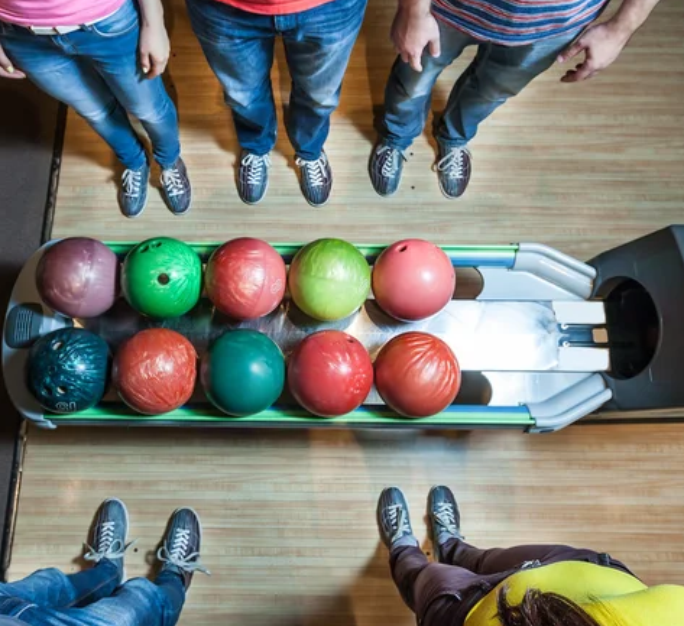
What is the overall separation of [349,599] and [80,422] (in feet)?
2.95

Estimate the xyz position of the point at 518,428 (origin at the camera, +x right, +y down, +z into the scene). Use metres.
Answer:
(0.45, 0.29, 1.59)

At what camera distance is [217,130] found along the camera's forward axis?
81.1 inches

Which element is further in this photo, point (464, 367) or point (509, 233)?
point (509, 233)

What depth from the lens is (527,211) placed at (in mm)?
2045

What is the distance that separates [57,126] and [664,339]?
77.3 inches

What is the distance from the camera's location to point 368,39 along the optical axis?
7.07ft

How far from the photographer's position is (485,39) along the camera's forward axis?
1327 mm

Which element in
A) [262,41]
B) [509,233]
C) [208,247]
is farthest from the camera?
[509,233]

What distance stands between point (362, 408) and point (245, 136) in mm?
902

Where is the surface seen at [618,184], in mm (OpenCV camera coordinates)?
(929, -436, 2093)

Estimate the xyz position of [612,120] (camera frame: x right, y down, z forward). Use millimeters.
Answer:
(938, -671, 2150)

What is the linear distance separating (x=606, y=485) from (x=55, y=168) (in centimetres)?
202

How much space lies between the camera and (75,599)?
1425 mm

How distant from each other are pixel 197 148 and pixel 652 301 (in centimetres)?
145

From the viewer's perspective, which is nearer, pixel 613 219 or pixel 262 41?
pixel 262 41

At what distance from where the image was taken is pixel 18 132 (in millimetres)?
2033

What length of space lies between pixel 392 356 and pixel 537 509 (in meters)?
0.77

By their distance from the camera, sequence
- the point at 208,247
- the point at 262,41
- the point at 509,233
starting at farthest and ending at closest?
the point at 509,233, the point at 208,247, the point at 262,41

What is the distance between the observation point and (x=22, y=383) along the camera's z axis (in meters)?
1.50

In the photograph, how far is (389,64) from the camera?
84.2 inches

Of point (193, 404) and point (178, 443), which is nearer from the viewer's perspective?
point (193, 404)

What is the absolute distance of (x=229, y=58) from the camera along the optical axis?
1.35m
